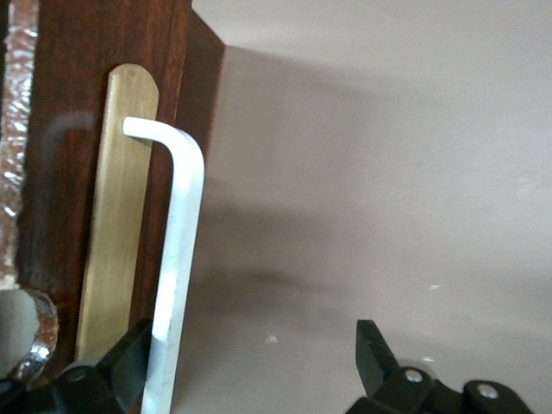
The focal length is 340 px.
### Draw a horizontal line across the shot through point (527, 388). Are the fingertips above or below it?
Above.

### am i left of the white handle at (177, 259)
No.

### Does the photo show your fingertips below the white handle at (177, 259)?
Yes.

